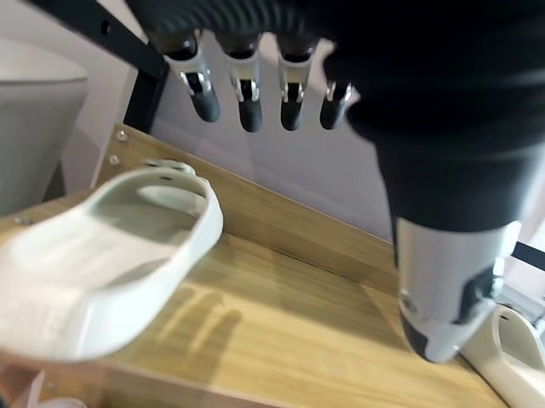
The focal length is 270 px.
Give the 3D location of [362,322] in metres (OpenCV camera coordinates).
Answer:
(0.110, 0.135, 0.344)

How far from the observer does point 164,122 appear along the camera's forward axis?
0.36m

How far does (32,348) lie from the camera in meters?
0.11

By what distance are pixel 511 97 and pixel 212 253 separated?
11.61 inches

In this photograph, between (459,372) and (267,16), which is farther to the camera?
(459,372)

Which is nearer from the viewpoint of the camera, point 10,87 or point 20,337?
point 20,337

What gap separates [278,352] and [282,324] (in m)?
0.04

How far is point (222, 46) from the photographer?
0.404 ft

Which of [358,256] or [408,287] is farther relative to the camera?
[358,256]

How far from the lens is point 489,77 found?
4.8 cm

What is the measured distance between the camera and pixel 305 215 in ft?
1.32

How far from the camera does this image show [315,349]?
9.84 inches

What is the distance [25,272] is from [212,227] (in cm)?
13.5

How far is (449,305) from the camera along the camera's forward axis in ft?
0.28

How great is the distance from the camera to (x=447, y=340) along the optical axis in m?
0.10

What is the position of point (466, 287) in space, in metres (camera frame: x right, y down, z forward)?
(0.057, 0.021, 0.080)

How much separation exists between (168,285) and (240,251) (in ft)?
0.58
